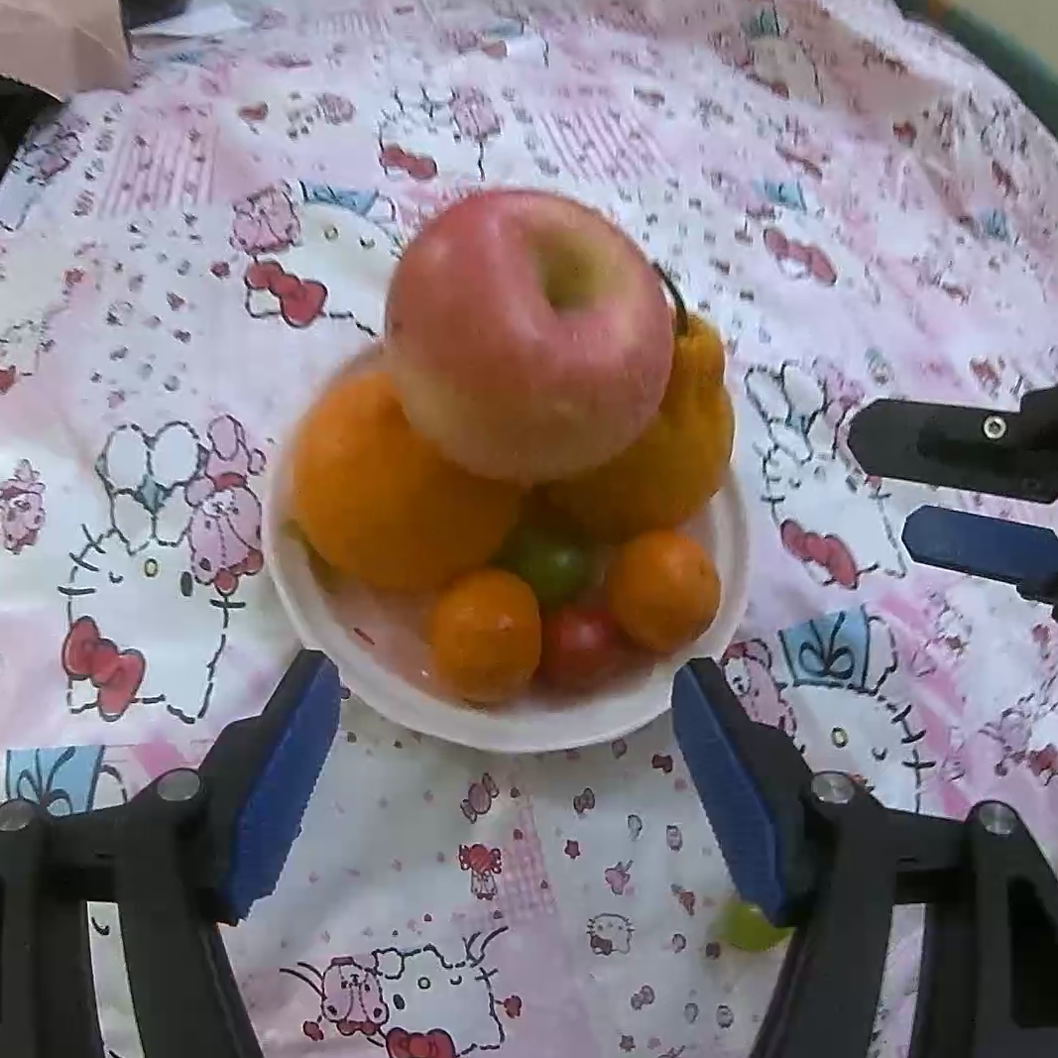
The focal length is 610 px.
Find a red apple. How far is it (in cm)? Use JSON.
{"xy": [529, 339], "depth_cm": 13.7}
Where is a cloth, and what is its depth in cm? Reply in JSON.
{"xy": [486, 962], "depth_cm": 17.0}
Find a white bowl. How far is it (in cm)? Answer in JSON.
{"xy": [364, 631], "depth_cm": 21.6}
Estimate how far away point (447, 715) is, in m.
0.20
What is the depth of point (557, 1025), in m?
0.16
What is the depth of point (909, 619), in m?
0.25
